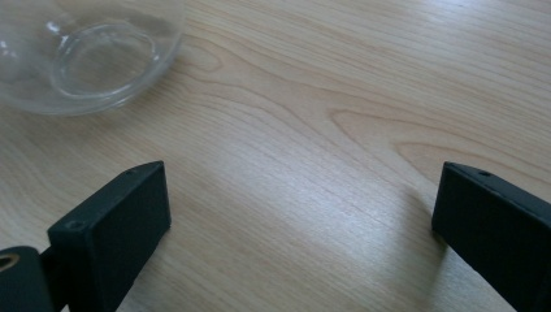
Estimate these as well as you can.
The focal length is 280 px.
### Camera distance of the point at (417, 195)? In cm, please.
I'd estimate 10.0 cm.

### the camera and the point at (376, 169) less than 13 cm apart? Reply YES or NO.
YES

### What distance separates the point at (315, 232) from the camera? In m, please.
About 0.095 m from the camera.

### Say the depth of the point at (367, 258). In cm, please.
Close to 9.1 cm.

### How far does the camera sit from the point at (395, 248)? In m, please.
Close to 0.092 m.

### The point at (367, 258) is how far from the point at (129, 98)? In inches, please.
4.3 in

